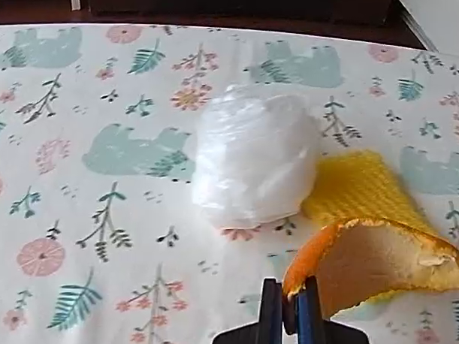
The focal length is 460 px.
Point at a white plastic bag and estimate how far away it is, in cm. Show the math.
Position in the image: (258, 139)
Endpoints: (248, 228), (263, 91)
Size in the image = √((263 − 248)² + (228 − 91)²) = 138 px
Actual size ≈ 5.9 cm
Depth = focal length × actual size ÷ size in the image = 460 × 5.9 ÷ 138 = 19.7 cm
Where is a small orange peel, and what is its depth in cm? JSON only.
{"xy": [358, 261], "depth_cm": 14.1}
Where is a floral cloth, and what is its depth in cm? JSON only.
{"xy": [16, 258], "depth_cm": 18.4}
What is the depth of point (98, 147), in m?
0.237
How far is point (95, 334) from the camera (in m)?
0.169
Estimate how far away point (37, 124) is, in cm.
24.0
